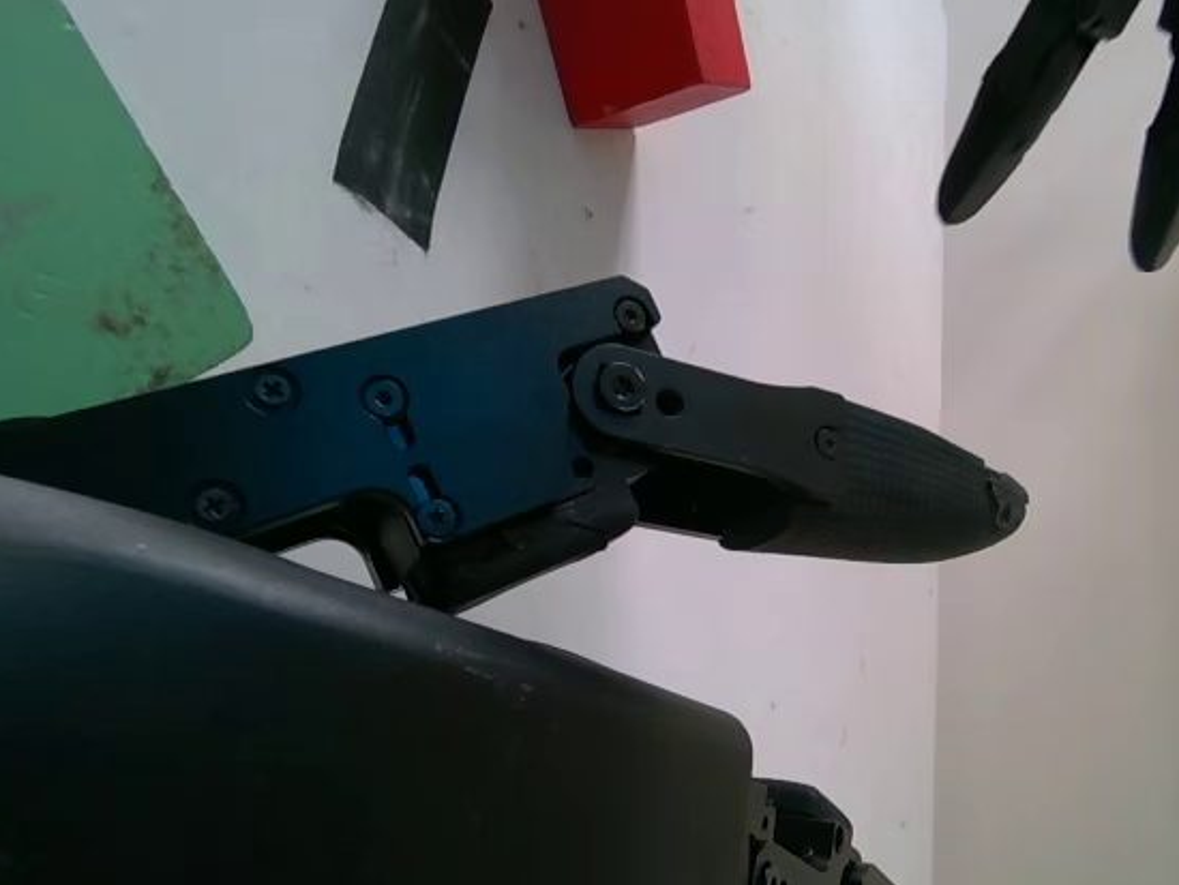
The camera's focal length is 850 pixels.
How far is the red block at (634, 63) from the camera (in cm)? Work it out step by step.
Real size: about 5.8 cm
Edge pixels: (556, 63), (747, 63)
Apparent size = 747 - 556 = 191 px
Depth = focal length * real size / apparent size = 850 * 5.8 / 191 = 25.8 cm
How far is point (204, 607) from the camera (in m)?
0.054
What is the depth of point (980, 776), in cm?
83.3
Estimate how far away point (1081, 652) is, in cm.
82.2
